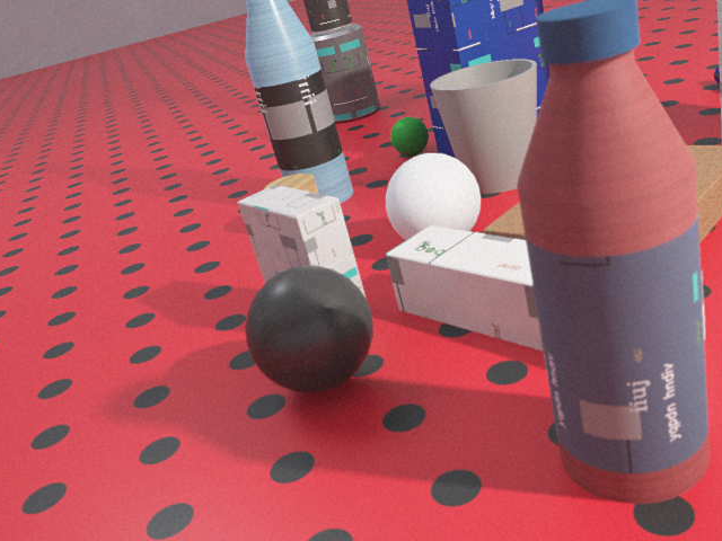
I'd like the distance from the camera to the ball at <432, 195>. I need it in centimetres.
47

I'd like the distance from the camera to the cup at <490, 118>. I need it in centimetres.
55

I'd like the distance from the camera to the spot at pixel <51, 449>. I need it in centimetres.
40

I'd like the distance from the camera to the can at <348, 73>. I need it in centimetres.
90

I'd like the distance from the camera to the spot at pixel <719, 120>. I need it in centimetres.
61

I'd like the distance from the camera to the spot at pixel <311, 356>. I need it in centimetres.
35

